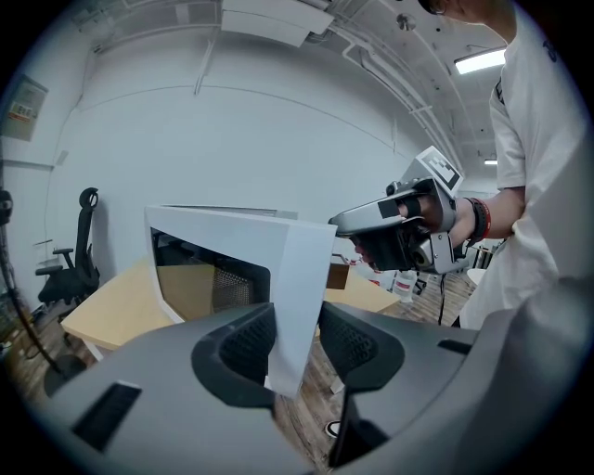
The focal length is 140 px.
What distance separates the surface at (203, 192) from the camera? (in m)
1.08
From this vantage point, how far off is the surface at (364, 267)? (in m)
1.53
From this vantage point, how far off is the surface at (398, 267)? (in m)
0.18
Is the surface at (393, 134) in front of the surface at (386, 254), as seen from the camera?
no
